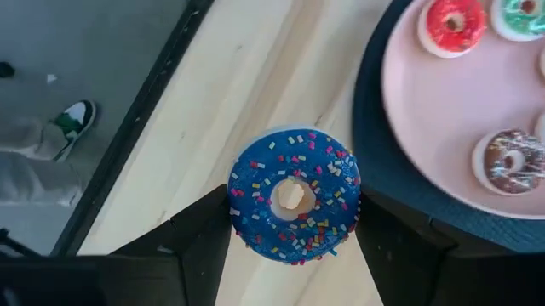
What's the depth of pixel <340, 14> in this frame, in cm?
24.3
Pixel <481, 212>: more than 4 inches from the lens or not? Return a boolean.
True
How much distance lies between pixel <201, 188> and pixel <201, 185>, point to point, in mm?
2
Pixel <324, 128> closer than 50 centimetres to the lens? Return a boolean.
True
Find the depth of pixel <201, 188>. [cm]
23.1
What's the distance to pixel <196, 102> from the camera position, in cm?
24.1
